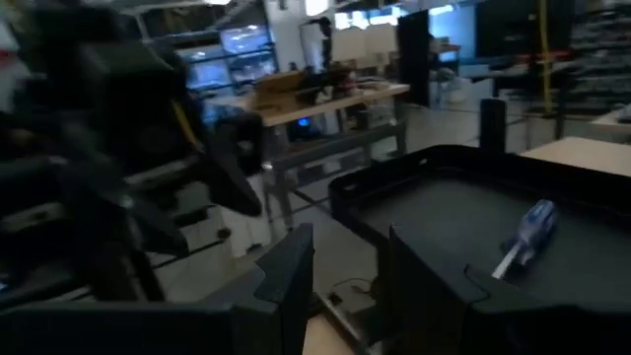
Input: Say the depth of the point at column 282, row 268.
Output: 7.2 cm
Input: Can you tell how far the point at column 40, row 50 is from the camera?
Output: 21.9 cm
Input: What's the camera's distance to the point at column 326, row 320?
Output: 75.3 cm
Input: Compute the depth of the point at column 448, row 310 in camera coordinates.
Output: 6.5 cm
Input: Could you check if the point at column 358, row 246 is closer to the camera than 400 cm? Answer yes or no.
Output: yes
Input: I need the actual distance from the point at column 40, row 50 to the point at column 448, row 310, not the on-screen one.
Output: 29.0 cm
